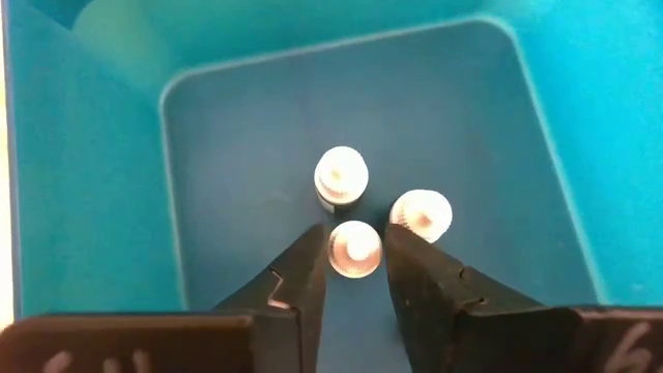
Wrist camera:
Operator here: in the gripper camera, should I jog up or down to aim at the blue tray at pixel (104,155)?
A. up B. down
A. up

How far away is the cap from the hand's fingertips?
0.011 meters

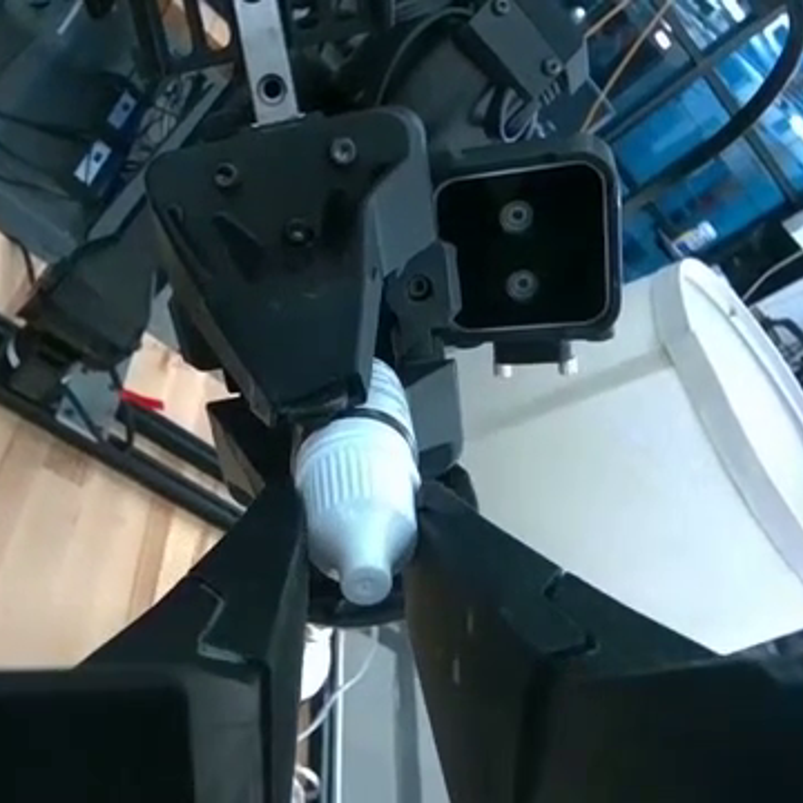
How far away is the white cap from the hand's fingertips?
0.012 meters

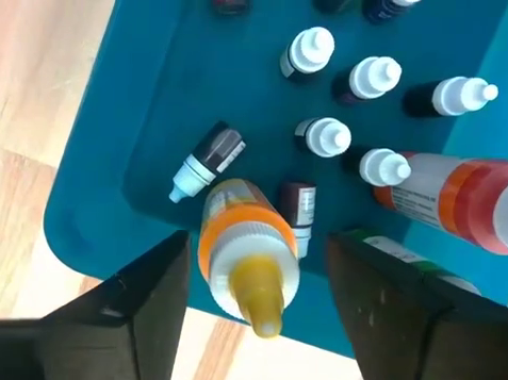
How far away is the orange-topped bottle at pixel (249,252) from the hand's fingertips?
0.012 meters

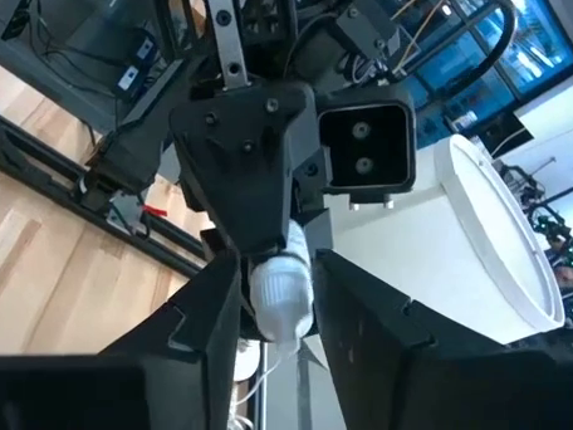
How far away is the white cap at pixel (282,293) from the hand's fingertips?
0.006 meters

